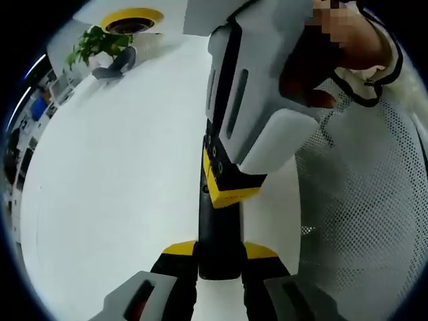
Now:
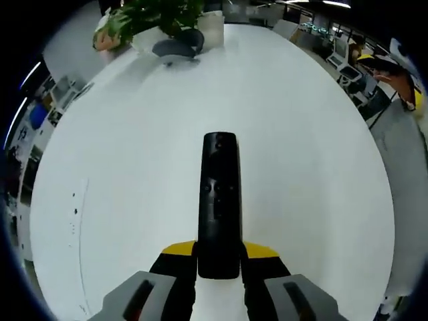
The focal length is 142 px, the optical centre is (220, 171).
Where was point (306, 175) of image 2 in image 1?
[113, 173]
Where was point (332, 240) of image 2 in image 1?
[117, 242]
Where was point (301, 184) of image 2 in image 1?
[106, 180]
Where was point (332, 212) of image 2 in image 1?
[123, 214]
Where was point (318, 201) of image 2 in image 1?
[112, 198]
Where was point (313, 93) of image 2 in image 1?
[195, 85]
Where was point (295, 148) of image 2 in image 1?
[118, 149]
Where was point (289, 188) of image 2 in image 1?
[98, 182]
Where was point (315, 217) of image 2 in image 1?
[106, 212]
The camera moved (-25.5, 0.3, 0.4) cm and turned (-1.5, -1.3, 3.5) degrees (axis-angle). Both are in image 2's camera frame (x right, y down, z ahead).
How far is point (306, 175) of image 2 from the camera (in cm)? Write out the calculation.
Same point in image 1: (113, 173)
Lens distortion: too large to triangulate
Depth ≈ 15.6 cm
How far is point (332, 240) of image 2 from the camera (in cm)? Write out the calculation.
Same point in image 1: (117, 242)
Lens distortion: too large to triangulate
Depth ≈ 12.0 cm
